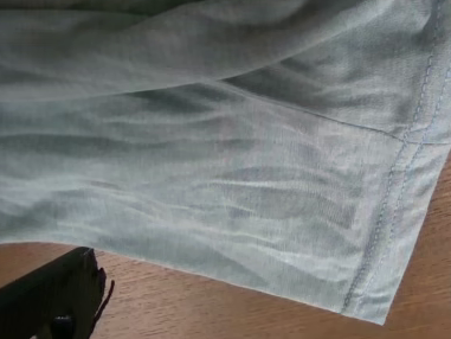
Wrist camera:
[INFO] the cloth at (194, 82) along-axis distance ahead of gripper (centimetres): 8.0
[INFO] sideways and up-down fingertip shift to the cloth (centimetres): left: 3.4, up: 2.2
